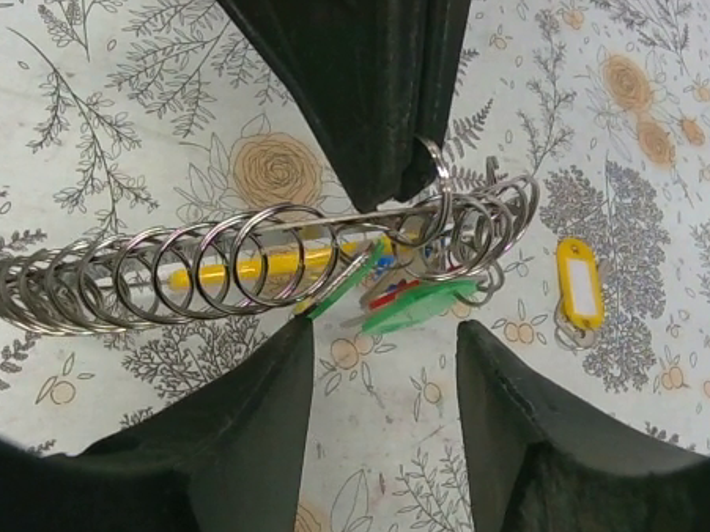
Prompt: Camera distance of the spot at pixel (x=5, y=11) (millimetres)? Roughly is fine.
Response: ~238 millimetres

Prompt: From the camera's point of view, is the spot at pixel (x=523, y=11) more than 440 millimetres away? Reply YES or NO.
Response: NO

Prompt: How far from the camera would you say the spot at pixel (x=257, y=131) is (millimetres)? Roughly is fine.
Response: ~263 millimetres

